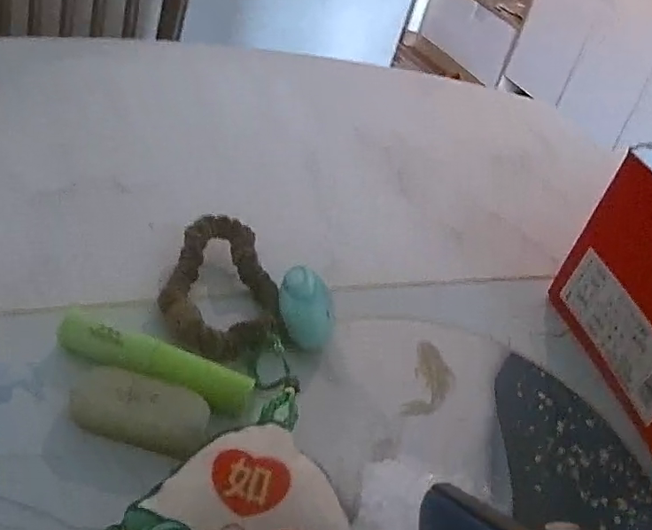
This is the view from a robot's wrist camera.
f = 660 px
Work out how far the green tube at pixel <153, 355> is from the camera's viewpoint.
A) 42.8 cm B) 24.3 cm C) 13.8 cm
B) 24.3 cm
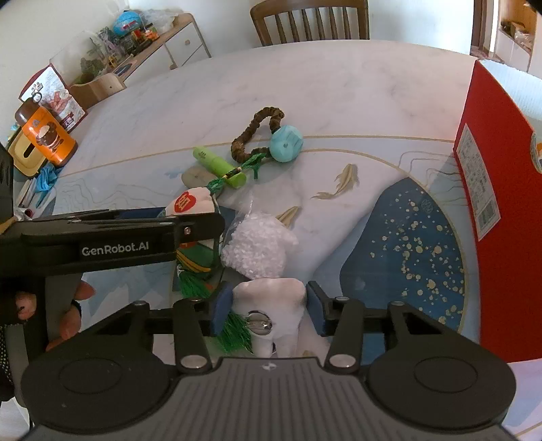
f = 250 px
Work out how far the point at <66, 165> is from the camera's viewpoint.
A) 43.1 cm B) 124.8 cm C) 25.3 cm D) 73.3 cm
A) 43.1 cm
